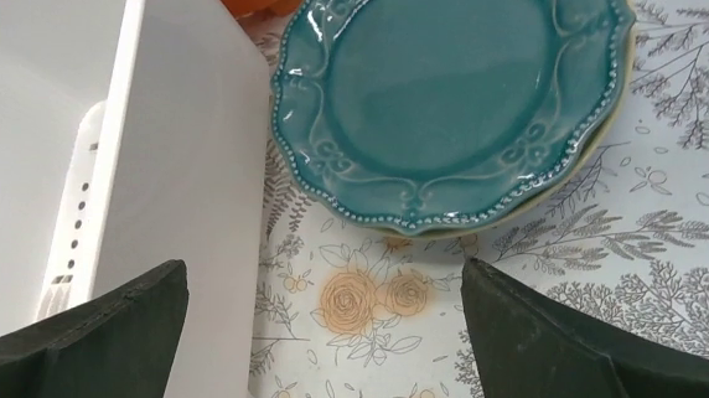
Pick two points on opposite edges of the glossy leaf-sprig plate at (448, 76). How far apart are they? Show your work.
Physical size: about 19.9 cm
Edges: (277, 70), (626, 70)
Apparent size = 626 - 277 = 349 px
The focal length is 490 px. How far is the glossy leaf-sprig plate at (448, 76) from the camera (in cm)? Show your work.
Depth = focal length * physical size / apparent size = 490 * 19.9 / 349 = 27.9 cm
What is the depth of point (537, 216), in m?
0.28
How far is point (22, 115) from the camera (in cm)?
44.1
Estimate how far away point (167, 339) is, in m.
0.13
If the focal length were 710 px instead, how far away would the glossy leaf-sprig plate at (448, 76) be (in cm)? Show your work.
Depth = focal length * physical size / apparent size = 710 * 19.9 / 349 = 40.5 cm
